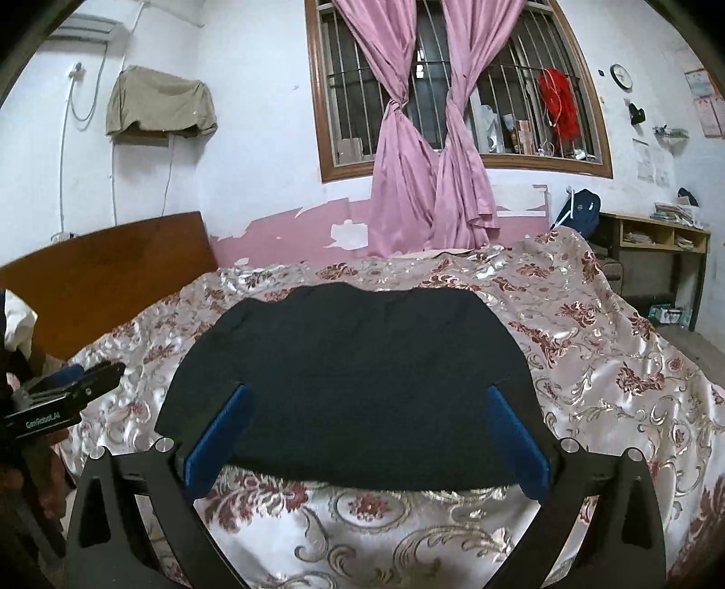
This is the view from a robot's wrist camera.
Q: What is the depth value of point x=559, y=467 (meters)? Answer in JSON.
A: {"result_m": 0.056}
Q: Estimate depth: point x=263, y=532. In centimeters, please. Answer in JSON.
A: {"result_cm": 22.6}
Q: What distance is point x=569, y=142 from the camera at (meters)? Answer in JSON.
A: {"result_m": 1.096}
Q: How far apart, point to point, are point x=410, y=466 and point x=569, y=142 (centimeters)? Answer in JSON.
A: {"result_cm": 184.3}
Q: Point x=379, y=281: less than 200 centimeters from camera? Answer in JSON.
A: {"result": true}
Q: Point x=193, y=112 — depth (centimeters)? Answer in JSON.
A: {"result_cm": 123.4}
